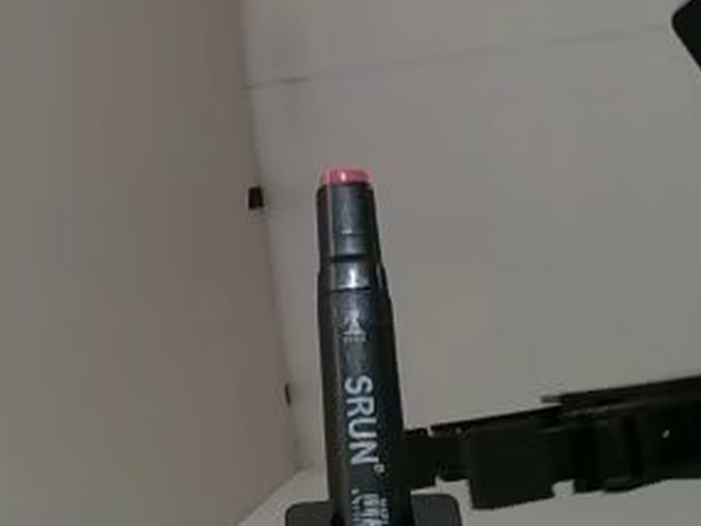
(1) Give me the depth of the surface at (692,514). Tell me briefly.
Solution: The surface at (692,514) is at a depth of 29.4in.
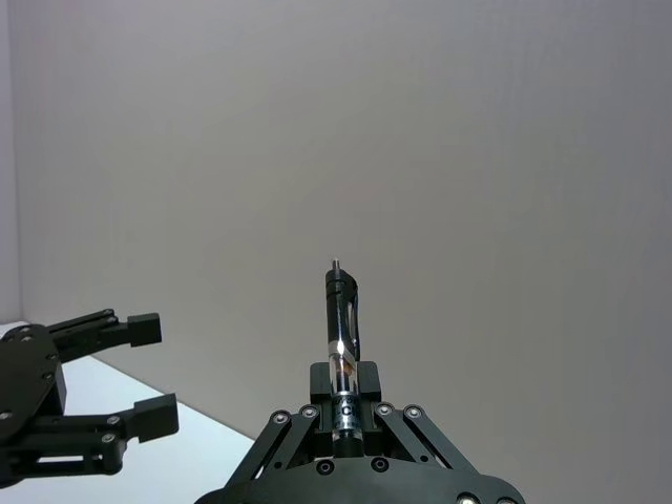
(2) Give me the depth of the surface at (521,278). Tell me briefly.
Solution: The surface at (521,278) is at a depth of 11.4in.
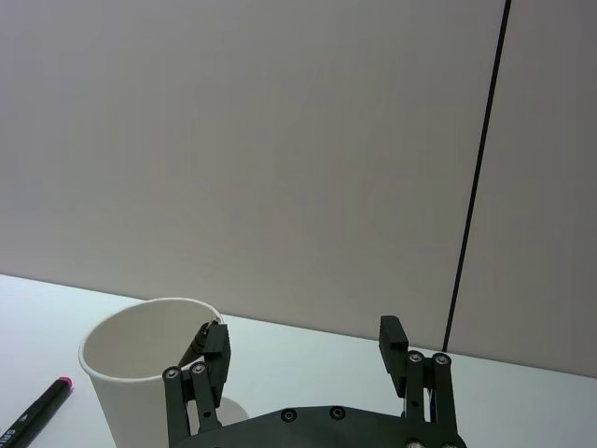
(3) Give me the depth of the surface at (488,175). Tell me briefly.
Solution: The surface at (488,175) is at a depth of 12.9in.
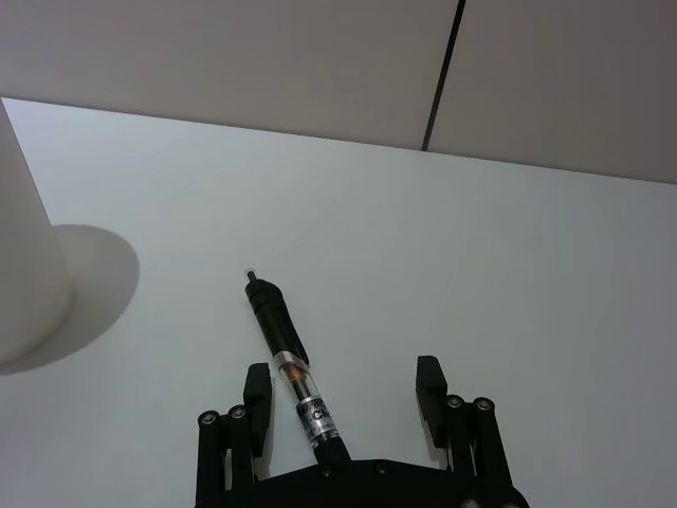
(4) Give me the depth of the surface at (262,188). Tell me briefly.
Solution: The surface at (262,188) is at a depth of 11.2in.
